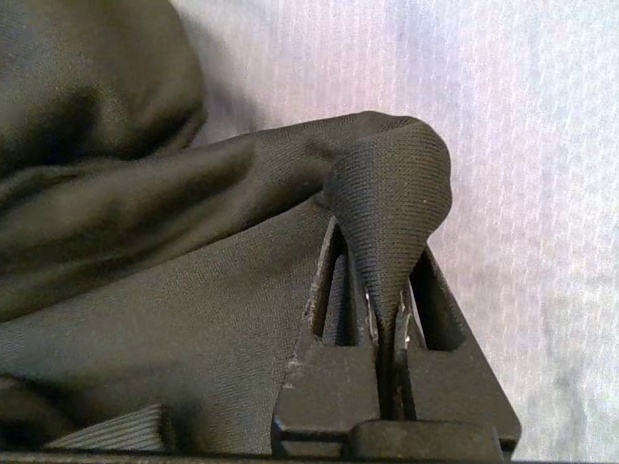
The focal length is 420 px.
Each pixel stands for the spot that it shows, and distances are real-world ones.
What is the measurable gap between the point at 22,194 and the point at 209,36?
0.373ft

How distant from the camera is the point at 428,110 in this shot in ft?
0.630

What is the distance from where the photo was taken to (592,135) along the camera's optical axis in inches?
7.13

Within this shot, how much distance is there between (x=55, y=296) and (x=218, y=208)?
7.0 centimetres

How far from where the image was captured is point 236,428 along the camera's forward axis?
5.99 inches

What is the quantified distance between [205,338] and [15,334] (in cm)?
6.8

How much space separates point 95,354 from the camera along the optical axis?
155mm

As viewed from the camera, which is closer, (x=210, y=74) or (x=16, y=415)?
(x=16, y=415)

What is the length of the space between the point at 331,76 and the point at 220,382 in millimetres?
145

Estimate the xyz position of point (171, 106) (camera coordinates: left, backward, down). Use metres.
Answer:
(0.058, -0.178, -0.053)

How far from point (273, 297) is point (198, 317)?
0.095ft

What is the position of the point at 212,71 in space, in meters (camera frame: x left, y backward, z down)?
(0.048, -0.209, -0.080)

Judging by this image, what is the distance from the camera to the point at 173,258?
0.556ft

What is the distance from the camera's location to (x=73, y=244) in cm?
15.7

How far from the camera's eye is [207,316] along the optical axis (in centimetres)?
15.9

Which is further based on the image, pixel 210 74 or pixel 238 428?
pixel 210 74

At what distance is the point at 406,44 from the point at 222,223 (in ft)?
0.401

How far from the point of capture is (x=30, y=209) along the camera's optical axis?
15.5cm

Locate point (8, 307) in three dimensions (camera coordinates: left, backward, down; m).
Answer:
(0.111, -0.160, 0.028)

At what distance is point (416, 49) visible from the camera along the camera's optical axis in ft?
0.643
